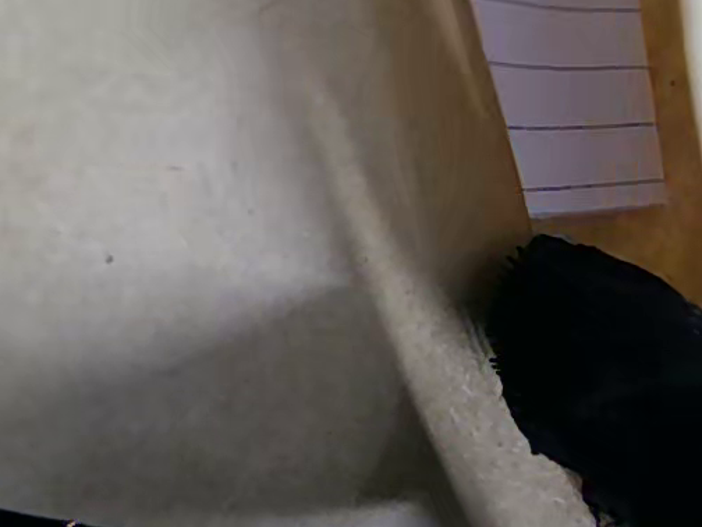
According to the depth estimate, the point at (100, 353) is 8 centimetres from the camera.
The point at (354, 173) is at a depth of 9 centimetres.
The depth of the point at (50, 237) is 8 centimetres.
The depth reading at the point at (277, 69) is 9 centimetres.
